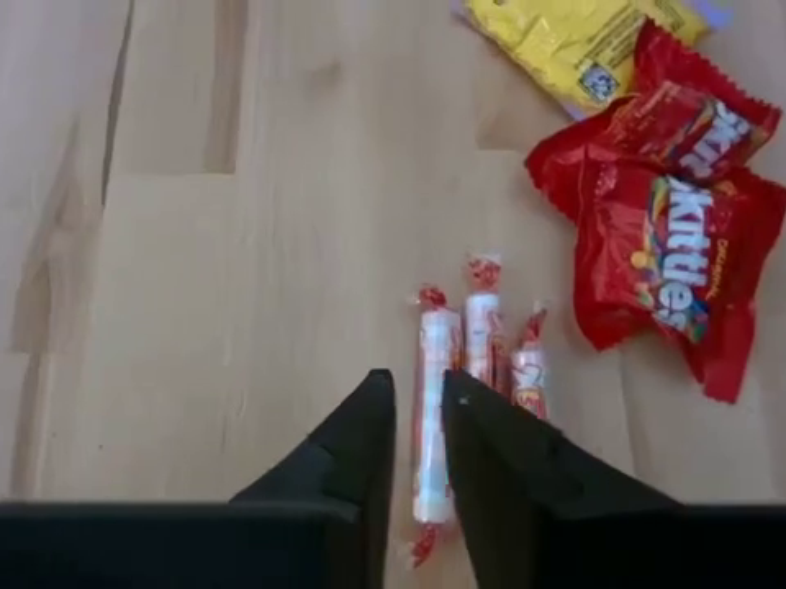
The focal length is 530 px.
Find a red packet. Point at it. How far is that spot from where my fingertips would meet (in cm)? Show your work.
Where the fingertips would meet: at (420, 392), depth ≈ 11.0 cm
Red packet: at (678, 238), depth ≈ 16.7 cm
Forward = object depth - fingertip depth = 16.7 - 11.0 = 5.7 cm
Right of the fingertips ≈ 8.7 cm
Down from the fingertips ≈ -3.9 cm
Total distance = √(forward² + right² + down²) = √(5.7² + 8.7² + (-3.9)²) = 11.1 cm
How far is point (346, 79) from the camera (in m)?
0.200
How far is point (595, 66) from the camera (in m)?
0.192
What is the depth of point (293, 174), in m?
0.188
